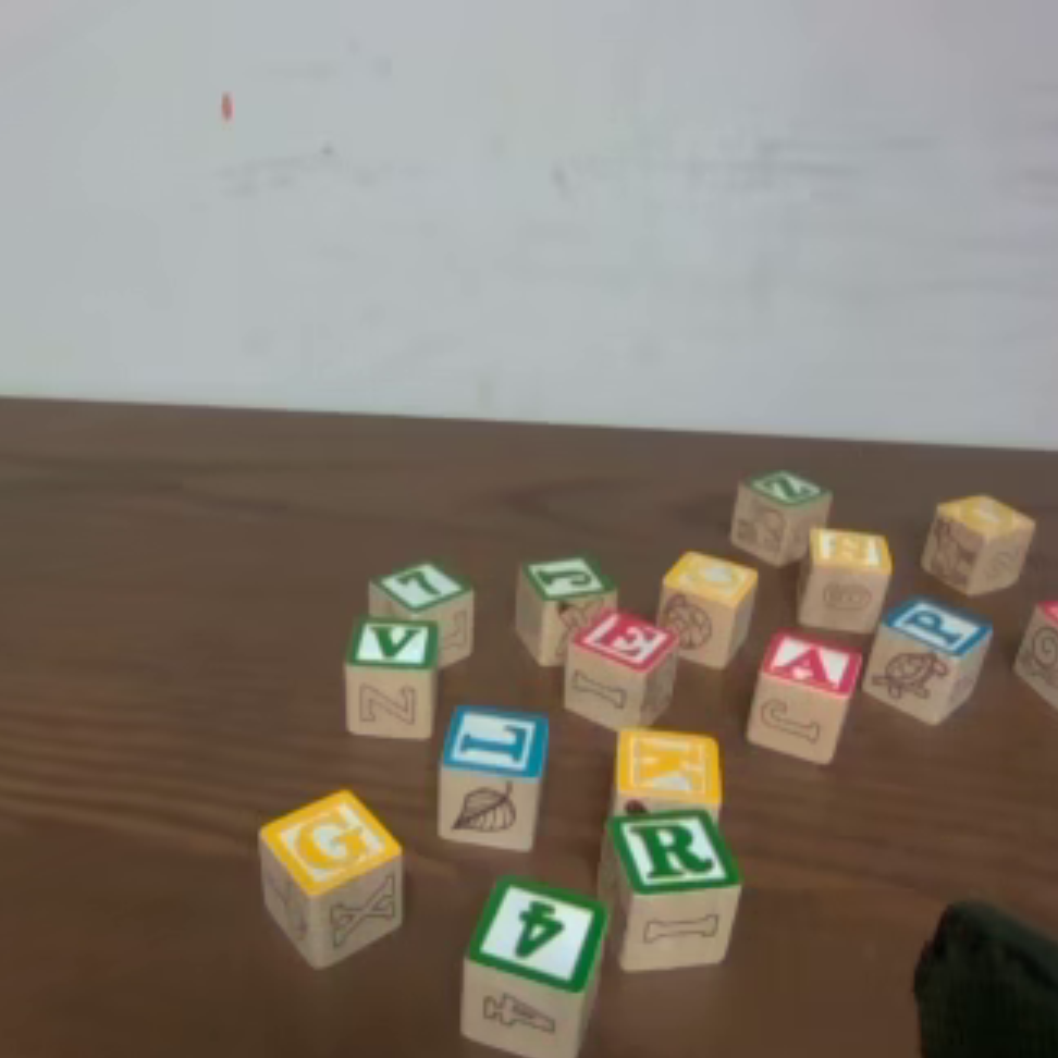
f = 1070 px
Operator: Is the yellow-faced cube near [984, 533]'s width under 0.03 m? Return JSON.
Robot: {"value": false}
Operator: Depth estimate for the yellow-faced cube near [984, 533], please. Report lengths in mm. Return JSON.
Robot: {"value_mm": 438}
